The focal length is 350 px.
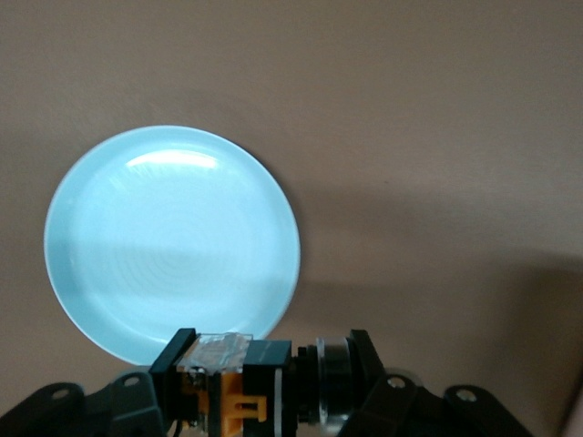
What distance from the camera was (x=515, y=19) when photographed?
0.27 meters

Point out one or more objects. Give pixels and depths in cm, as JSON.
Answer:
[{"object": "switch", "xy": [239, 387], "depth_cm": 12.4}]

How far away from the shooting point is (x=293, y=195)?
275mm

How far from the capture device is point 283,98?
265 millimetres

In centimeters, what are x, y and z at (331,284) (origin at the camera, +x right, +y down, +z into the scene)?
(3.0, 5.0, 28.7)

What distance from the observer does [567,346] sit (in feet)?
1.01

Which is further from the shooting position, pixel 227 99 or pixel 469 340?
pixel 469 340

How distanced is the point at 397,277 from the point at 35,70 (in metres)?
0.32

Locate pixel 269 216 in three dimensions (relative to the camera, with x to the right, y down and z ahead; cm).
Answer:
(-1.9, -0.5, 26.6)

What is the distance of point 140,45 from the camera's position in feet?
0.83

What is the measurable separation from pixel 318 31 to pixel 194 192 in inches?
5.93

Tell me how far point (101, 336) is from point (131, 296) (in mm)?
37

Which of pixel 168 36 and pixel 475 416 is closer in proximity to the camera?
pixel 475 416

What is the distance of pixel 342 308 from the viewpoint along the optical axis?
29.1cm

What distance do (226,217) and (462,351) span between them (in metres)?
0.23

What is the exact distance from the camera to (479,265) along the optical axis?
0.29 m

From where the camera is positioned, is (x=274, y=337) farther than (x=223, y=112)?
Yes

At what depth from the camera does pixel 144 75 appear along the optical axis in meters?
0.26
